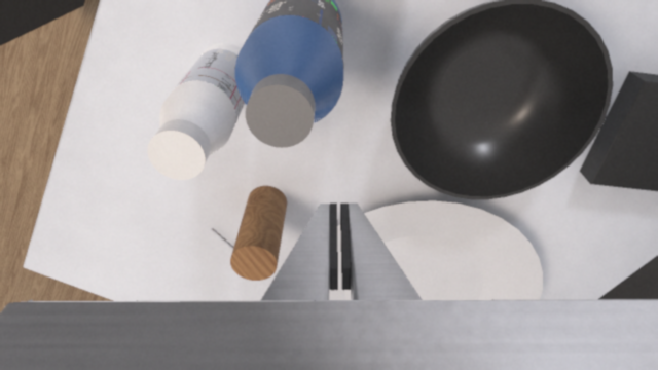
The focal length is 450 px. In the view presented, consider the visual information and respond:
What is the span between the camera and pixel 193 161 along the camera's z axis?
240 mm

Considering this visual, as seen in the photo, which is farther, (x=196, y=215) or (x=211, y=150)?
(x=196, y=215)

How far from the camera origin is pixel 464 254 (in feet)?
1.442

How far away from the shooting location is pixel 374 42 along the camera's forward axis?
332mm

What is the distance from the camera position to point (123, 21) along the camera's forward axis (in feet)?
1.072

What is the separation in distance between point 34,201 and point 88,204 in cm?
101.6

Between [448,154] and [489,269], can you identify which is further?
[489,269]

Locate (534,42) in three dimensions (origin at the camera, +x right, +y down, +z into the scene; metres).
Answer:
(0.144, -0.100, 0.319)

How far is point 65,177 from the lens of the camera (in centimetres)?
40.3

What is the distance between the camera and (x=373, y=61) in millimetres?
340

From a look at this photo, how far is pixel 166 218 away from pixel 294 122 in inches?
10.75

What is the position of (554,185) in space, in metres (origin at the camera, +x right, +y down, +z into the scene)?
(0.199, 0.000, 0.398)

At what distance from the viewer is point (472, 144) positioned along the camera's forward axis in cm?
36.3

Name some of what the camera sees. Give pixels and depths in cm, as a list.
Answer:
- bowl (501, 99): 35.0 cm
- bottle (197, 114): 24.9 cm
- cylinder (259, 234): 34.8 cm

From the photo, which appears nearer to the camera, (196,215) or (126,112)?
(126,112)

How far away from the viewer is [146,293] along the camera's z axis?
0.484 m

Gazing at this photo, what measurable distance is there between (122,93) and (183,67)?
0.184 ft

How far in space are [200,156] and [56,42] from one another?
3.215 feet
